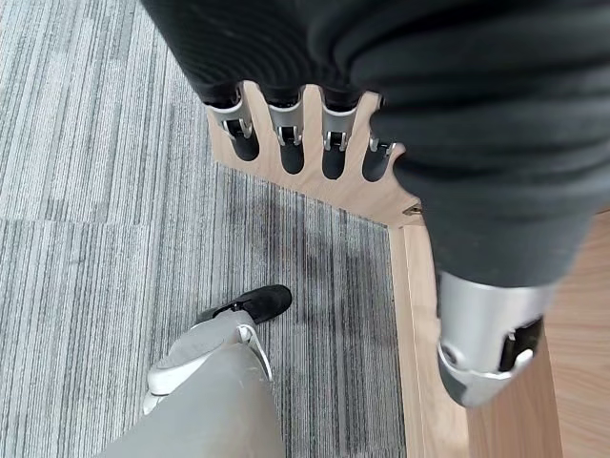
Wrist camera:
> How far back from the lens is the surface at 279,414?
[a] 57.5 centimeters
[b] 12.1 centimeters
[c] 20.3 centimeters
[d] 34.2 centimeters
a
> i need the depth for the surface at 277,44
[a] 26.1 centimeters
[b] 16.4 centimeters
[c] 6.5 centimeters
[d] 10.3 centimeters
c
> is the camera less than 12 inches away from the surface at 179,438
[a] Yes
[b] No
a
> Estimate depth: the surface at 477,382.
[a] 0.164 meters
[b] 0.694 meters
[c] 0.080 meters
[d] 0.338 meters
c
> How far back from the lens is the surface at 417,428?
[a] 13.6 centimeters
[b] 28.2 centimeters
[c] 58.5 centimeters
c
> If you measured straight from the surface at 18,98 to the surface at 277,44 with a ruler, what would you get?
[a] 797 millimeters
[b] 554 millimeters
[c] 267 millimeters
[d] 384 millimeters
a
